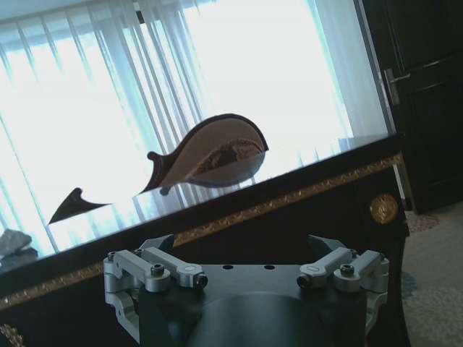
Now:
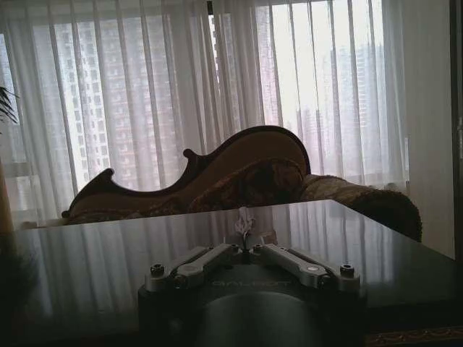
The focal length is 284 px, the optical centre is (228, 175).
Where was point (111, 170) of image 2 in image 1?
[80, 188]
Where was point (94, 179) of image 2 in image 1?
[64, 202]
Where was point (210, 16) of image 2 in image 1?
[141, 25]
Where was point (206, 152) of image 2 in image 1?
[168, 152]
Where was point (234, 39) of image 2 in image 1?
[170, 43]
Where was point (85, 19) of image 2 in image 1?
[14, 49]
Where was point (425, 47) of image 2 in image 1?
[337, 20]
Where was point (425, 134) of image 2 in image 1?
[356, 93]
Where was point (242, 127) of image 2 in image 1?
[197, 123]
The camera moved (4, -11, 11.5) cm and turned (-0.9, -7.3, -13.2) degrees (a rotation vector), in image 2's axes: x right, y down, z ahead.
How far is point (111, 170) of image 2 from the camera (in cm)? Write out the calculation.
In image 1: (80, 188)
Lens distortion: small
Corrected for the turn = (80, 188) rotated by (0.9, 7.3, 13.2) degrees = (124, 155)
Shift in y = 155 - 170 = -15 px
Pixels from centre = 155 - 175 = -20 px
Depth = (focal length × move down - pixels from centre × move ahead) / shift = (284 × (-11) - (-20) × 11.5) / (-15) = (-3124 - (-230)) / (-15) = -2894 / (-15) = 192.9 cm
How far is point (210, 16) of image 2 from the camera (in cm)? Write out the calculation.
In image 1: (141, 25)
Lens distortion: small
Corrected for the turn = (141, 25) rotated by (0.9, 7.3, 13.2) degrees = (214, 11)
Shift in y = 11 - 16 = -5 px, too small to triangulate
Estimated depth ≈ 243.0 cm
